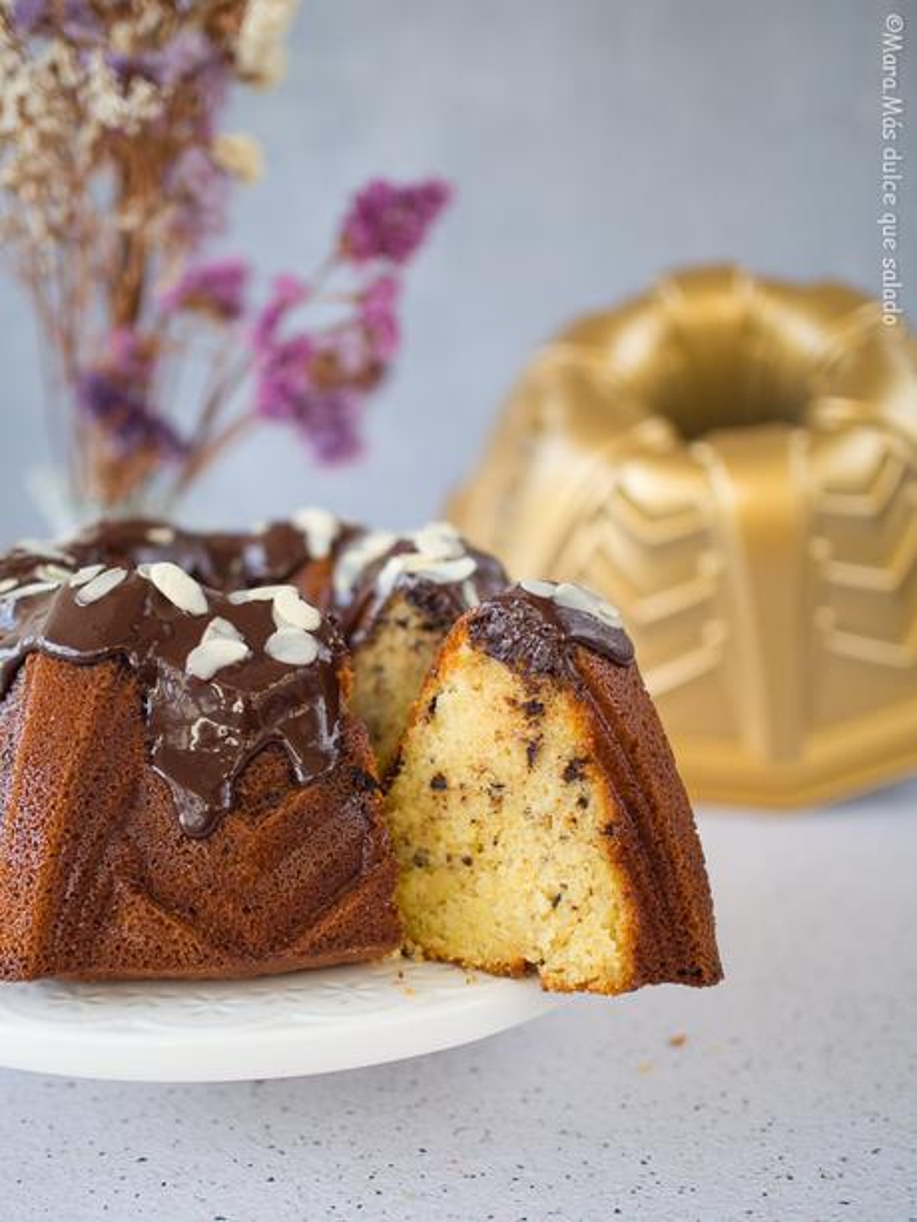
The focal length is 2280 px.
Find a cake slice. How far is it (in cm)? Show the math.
Pixel: (547, 806)
Opposite edges: (491, 599), (599, 989)
Size in the image = √((599 − 491)² + (989 − 599)²) = 405 px
Real size ≈ 9.5 cm
Distance = focal length × real size / size in the image = 2280 × 9.5 / 405 = 53.5 cm
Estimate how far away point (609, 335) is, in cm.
86.0
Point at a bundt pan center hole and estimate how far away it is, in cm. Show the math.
Pixel: (728, 377)
Opposite edges: (638, 383), (814, 373)
Size in the image = √((814 − 638)² + (383 − 373)²) = 176 px
Real size ≈ 6.7 cm
Distance = focal length × real size / size in the image = 2280 × 6.7 / 176 = 86.8 cm
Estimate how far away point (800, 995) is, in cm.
61.6
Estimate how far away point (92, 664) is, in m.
0.520
